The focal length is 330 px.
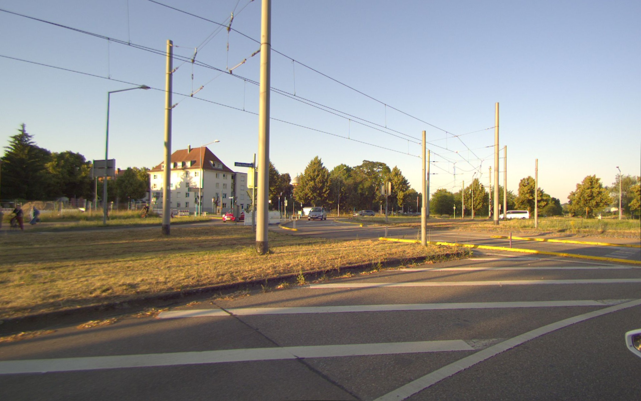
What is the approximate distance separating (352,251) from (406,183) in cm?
7205

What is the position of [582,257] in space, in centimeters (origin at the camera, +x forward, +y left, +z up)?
(895, -706, -143)

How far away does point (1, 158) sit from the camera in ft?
207

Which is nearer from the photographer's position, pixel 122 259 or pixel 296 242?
pixel 122 259

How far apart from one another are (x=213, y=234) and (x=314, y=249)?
7.48 metres

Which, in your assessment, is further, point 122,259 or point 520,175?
point 520,175

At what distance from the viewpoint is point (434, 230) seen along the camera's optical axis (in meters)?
17.5

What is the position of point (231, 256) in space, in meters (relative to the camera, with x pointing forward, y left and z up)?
(7.69, 2.13, -1.19)

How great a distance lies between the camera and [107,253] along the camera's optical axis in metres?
8.86

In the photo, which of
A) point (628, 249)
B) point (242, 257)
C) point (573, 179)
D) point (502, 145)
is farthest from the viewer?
point (573, 179)

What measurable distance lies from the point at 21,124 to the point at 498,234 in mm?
97549

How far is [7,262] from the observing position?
7.63 m

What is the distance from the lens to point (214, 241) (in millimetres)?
11990

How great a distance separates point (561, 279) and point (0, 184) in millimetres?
96736

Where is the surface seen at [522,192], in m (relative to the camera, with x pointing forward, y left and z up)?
(71.18, -43.24, 2.18)

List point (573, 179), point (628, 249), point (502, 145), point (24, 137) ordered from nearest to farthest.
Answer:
point (628, 249)
point (502, 145)
point (573, 179)
point (24, 137)

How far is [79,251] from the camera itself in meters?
9.22

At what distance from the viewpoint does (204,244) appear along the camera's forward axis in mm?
11109

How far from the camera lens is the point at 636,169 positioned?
6094 centimetres

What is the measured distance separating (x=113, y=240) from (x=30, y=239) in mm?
3358

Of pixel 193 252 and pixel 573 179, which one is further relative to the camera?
pixel 573 179

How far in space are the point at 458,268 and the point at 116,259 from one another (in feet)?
25.9

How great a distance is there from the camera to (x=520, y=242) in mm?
11926
